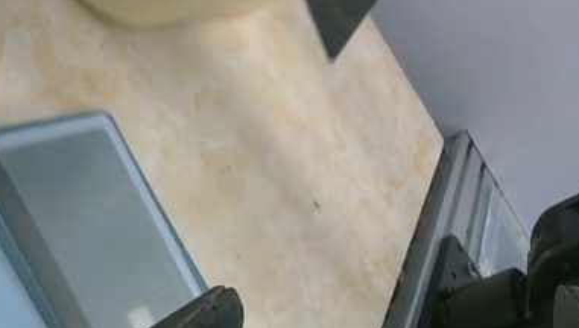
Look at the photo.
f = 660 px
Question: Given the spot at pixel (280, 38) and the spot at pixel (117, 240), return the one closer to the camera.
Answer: spot at pixel (117, 240)

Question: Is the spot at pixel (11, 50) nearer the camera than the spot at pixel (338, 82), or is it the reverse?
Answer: spot at pixel (11, 50)

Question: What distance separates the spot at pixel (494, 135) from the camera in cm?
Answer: 72.7

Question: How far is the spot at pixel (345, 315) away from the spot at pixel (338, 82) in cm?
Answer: 20.1

